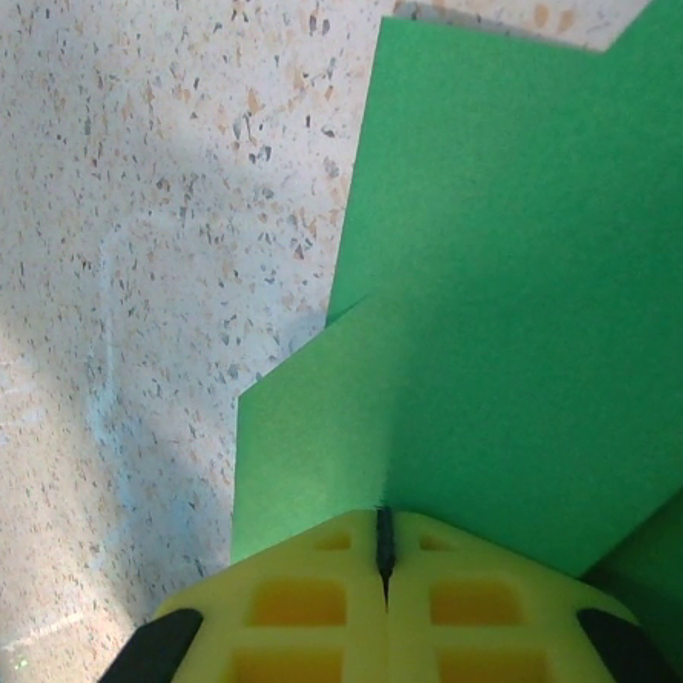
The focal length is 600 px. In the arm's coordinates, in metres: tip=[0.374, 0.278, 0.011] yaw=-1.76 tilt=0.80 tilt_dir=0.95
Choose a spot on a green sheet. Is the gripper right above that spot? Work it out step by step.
Green sheet: at (603, 254)
Going straight down, the gripper lands at: (395, 540)
Error right in the image ≈ 0.032 m
Error up in the image ≈ 0.045 m
Image right, in the arm's axes = (cos(yaw), sin(yaw)) = (cos(-1.76), sin(-1.76)) = (-0.188, -0.982)
Image up, in the arm's axes = (-sin(yaw), cos(yaw)) = (0.982, -0.188)
Move = error right × image right + error up × image up = 0.032 × (-0.188, -0.982) + 0.045 × (0.982, -0.188) = (0.038, -0.040) m
Target = tip + move = (0.374, 0.278) + (0.038, -0.040) = (0.412, 0.238) m
Length of the move = √(0.038² + (-0.040)²) = 0.055 m
Lined up (within 0.02 m)? 0.055 ≥ 0.02, so no
